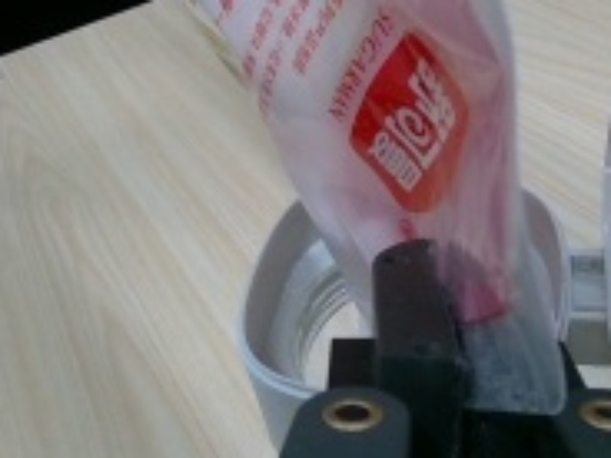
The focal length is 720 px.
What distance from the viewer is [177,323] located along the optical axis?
31.4 cm

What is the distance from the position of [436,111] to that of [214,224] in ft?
0.89

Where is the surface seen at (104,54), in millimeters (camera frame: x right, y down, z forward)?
(-139, -122, 524)

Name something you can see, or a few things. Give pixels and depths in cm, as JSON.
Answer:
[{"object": "container", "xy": [293, 313], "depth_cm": 18.8}, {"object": "bag", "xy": [337, 41], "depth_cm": 11.4}]

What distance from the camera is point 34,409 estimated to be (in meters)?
0.29

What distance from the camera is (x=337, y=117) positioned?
0.405 ft

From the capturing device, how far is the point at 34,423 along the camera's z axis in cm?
28.8

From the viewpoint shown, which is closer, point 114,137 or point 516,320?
point 516,320

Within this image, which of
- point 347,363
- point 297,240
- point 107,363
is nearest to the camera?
point 347,363

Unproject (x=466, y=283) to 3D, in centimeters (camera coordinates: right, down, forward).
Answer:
(2.0, 0.7, 8.9)

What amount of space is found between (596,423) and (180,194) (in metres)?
0.33

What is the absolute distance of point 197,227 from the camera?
36.1 centimetres

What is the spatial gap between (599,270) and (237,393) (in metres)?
0.16

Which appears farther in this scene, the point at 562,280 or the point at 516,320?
the point at 562,280

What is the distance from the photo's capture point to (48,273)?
356 mm

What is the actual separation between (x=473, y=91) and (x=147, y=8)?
1.722 ft

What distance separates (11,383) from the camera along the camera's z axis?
307 mm

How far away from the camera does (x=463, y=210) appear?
9.3 cm
